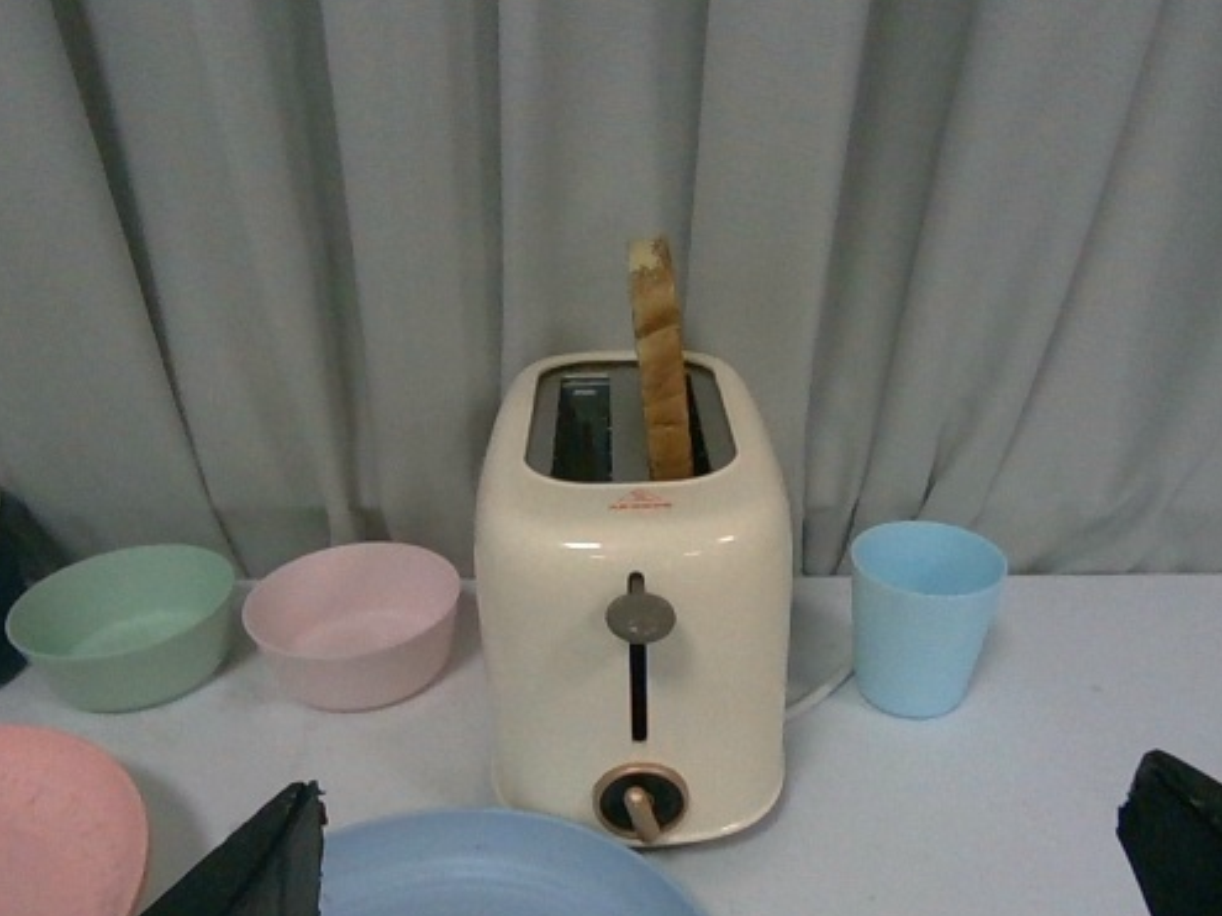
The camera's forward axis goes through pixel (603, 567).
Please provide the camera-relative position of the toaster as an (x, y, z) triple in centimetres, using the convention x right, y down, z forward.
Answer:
(1.1, 0.9, 35.5)
